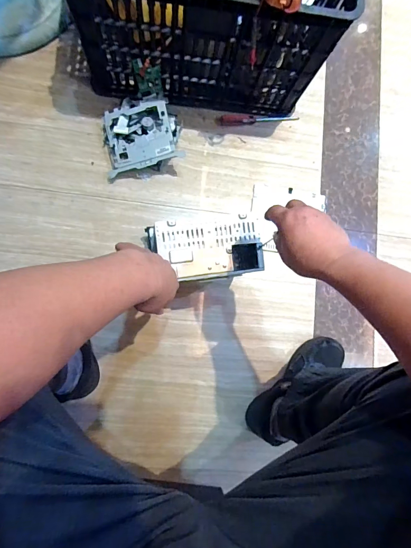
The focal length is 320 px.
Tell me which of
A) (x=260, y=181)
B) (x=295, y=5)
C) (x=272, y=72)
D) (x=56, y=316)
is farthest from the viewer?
(x=260, y=181)

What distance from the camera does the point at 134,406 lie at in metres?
0.679

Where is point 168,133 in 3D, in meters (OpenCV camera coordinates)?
(-0.081, -0.306, 0.702)

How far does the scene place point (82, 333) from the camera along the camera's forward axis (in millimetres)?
247

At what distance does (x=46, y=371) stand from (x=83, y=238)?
52.9 cm

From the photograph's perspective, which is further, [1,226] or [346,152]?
[346,152]

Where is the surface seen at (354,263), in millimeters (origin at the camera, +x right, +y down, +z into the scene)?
(155, -11, 336)

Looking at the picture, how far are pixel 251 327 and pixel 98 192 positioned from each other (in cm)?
45.9

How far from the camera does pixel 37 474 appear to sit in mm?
278

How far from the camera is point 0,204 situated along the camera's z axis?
69.4cm

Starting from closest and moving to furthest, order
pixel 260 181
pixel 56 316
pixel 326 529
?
1. pixel 56 316
2. pixel 326 529
3. pixel 260 181

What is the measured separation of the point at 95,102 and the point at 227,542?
84.7 centimetres

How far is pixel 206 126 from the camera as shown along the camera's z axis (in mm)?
775

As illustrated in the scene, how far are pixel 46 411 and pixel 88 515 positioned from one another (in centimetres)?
10.7

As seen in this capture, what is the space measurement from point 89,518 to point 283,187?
71.2cm

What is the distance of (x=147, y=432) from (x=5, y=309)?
57.9 cm

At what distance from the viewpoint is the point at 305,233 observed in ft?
1.230

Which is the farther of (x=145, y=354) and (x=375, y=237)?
(x=375, y=237)

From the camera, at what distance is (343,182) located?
80.0cm

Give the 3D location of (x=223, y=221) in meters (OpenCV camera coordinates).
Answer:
(0.031, -0.088, 0.543)

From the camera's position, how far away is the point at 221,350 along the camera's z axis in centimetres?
71.4

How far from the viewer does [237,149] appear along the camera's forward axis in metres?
0.777

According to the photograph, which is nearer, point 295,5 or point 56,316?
point 56,316
